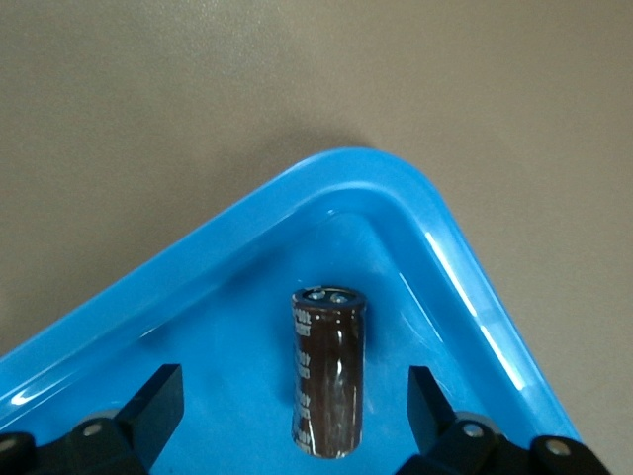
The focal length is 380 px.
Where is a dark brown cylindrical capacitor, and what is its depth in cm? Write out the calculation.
Position in the image: (326, 312)
Edge pixels: (297, 372), (362, 372)
Apparent size = 362 - 297 = 65 px
Physical size: about 2.4 cm
Depth = focal length * physical size / apparent size = 380 * 2.4 / 65 = 14.0 cm
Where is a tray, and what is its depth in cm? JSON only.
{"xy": [352, 218], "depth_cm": 16.0}
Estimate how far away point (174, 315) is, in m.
0.164
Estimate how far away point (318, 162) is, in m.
0.125
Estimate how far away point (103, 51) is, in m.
0.149
